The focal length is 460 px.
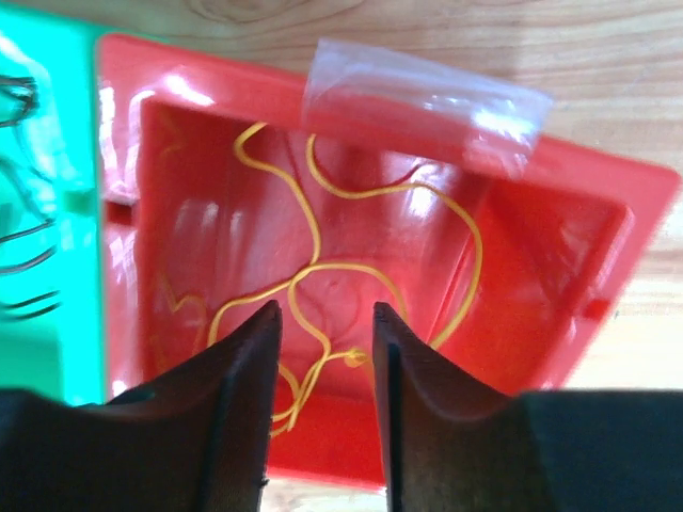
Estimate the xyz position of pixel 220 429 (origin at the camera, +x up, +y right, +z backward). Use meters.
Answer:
(-0.029, -0.020, -0.077)

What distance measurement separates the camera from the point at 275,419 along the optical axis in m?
0.208

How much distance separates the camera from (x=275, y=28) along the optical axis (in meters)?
0.152

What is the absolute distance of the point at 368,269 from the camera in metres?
0.192

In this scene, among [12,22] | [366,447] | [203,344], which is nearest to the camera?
[12,22]

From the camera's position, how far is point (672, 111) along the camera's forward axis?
0.528ft

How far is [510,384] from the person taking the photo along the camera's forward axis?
0.441ft

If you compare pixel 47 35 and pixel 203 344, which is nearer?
pixel 47 35

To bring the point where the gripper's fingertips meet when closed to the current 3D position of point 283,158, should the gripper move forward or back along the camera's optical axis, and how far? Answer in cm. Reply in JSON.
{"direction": "forward", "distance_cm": 2.0}

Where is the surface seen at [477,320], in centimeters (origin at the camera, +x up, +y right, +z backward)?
(-2.4, 5.0, -16.7)

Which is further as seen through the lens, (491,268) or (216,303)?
(216,303)

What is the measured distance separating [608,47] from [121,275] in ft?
0.544

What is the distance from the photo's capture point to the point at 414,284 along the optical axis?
195mm

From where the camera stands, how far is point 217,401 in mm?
76

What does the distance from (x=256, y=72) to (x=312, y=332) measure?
0.465 ft

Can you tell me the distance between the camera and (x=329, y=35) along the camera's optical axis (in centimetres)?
15.3

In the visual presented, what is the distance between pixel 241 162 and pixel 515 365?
0.116 meters

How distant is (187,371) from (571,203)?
0.328 ft

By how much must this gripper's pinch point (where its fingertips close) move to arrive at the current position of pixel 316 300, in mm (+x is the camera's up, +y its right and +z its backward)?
(-1, -7, -50)

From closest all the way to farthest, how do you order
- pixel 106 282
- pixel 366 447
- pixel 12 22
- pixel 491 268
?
pixel 12 22 < pixel 106 282 < pixel 491 268 < pixel 366 447

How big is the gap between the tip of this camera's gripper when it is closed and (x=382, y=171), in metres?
0.058

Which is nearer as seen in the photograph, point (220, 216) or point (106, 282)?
point (106, 282)

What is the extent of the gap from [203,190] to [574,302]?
0.106 metres

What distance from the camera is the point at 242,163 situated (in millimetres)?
170

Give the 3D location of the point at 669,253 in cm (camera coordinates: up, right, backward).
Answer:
(0.1, 13.7, -18.9)

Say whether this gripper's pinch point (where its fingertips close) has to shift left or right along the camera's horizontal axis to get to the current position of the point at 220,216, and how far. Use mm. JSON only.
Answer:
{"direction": "left", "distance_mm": 41}

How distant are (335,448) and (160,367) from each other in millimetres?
104
